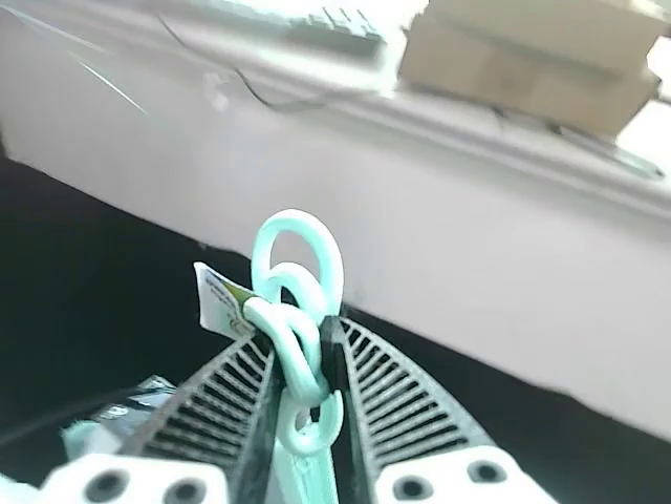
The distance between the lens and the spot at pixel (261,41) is 38.7 centimetres.
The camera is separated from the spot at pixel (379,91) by 36.3 centimetres.
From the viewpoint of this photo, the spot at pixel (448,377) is 50.3 centimetres away.
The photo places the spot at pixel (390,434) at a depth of 8.9 centimetres.
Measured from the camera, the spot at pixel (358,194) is 44.8 centimetres away.
